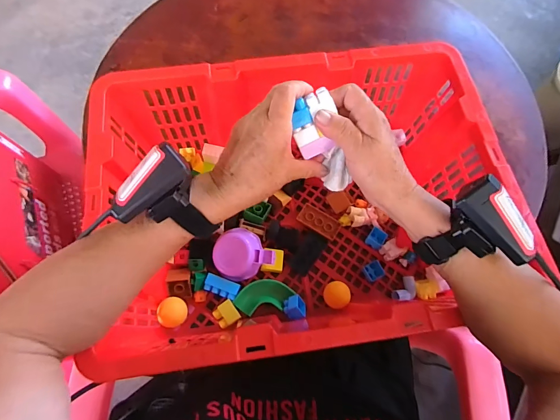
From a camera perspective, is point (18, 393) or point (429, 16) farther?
point (429, 16)

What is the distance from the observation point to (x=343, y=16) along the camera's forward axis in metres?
0.688

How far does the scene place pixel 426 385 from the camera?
2.934ft

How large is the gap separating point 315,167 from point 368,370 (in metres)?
0.296

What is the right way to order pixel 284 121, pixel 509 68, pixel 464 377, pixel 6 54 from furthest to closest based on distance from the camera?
pixel 6 54 → pixel 509 68 → pixel 464 377 → pixel 284 121

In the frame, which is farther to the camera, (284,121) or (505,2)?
(505,2)

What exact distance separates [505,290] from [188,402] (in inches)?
12.98

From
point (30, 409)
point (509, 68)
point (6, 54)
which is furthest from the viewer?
point (6, 54)

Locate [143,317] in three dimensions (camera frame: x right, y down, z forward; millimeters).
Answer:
(-169, 133, 415)

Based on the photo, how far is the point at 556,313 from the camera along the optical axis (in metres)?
0.268

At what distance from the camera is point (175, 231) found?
29.5 cm

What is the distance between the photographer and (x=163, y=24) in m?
0.666

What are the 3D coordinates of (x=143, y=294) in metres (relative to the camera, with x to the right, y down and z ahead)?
(-0.178, 0.110, 0.438)

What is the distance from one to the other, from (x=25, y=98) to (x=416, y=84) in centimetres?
67.3

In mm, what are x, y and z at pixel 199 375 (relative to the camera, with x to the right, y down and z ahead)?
(-91, 186, 378)

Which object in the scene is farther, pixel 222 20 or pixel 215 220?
pixel 222 20

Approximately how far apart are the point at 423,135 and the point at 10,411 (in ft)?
1.777

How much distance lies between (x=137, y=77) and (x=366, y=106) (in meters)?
0.289

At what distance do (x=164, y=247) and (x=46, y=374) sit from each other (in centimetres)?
12.2

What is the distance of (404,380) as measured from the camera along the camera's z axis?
0.476 metres

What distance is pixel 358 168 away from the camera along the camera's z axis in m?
0.300

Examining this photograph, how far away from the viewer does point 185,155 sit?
541 mm

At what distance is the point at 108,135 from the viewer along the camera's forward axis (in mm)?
391
